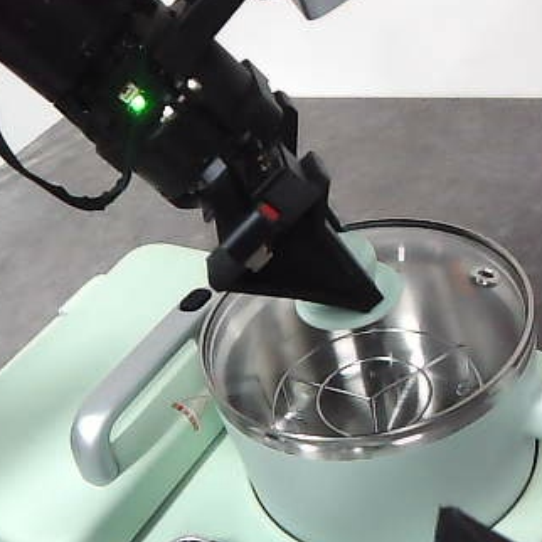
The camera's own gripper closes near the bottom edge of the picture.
Q: Which one is less far from the gripper tips: the lid @ <318, 387> or the pot @ <438, 443>? Reply in plain English.
A: The closer one is the pot.
